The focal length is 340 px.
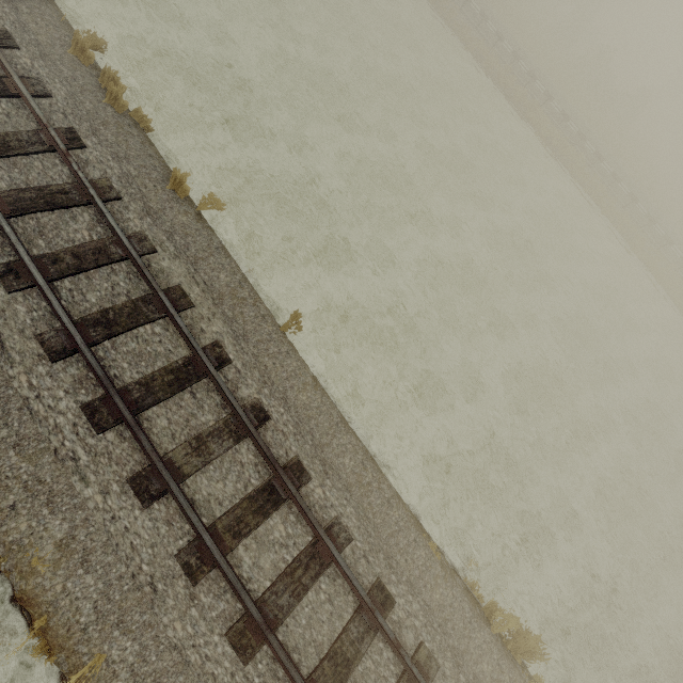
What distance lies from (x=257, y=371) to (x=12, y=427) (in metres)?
3.86

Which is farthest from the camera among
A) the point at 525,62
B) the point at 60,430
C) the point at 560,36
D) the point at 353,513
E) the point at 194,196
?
the point at 560,36

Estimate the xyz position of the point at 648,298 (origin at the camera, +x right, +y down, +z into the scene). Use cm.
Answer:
(2005, -282, 2231)

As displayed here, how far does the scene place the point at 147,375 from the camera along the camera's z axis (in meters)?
6.12

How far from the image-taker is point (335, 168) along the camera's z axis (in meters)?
13.2

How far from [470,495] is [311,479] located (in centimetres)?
556

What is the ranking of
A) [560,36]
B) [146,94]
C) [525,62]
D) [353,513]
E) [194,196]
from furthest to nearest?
[560,36]
[525,62]
[146,94]
[194,196]
[353,513]

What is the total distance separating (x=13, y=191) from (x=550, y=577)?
15776 mm

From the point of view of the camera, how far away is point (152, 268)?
22.9 ft

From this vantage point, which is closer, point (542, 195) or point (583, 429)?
point (583, 429)

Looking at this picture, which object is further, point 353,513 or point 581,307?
point 581,307

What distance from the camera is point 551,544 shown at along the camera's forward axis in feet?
33.9

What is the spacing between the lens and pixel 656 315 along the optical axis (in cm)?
2175

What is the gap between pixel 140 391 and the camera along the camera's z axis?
5.97 m

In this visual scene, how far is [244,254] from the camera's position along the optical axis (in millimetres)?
9648

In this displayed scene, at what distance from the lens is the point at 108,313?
20.4 ft

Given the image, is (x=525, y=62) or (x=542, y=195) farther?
(x=525, y=62)

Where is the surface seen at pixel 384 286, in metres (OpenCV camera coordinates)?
(1.49, -1.90, 11.80)

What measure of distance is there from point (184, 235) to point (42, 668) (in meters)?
7.78

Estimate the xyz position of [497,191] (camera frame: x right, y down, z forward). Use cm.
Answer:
(848, -813, 1852)

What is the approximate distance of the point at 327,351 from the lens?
9.68 metres

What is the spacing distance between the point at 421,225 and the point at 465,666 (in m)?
13.5
